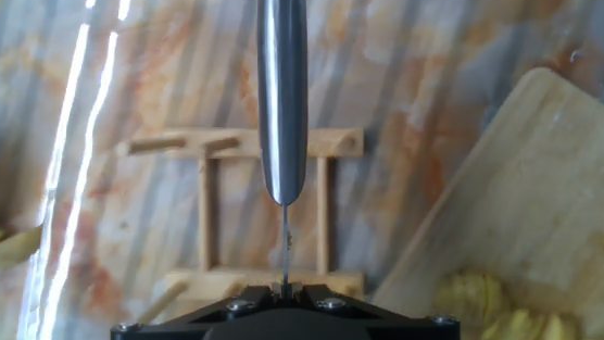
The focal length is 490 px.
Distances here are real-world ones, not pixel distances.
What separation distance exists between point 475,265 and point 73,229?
0.321m

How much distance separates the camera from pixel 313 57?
377mm

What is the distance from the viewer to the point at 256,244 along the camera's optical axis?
0.395 meters

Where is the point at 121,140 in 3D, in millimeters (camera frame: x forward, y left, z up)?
(398, 147, 24)

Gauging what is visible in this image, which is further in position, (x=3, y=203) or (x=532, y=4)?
(x=3, y=203)

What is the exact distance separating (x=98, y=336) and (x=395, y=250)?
0.258 meters

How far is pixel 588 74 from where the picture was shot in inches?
14.11

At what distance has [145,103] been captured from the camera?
0.393 m

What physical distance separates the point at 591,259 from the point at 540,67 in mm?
141

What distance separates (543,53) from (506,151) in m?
0.078

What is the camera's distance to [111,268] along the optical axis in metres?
0.409

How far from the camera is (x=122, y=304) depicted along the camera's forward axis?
41.1 centimetres

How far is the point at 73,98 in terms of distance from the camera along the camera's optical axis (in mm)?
398

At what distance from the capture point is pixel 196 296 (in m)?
0.403

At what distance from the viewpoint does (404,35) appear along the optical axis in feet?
1.208

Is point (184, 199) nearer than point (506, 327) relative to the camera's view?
No

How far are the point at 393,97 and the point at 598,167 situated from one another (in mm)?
150

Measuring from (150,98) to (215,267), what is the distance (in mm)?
147

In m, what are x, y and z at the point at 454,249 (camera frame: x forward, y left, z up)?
(0.364, -0.112, -0.058)

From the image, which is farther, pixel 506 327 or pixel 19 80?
pixel 19 80

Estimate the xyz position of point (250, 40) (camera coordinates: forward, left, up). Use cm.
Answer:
(37.9, 4.0, 10.1)
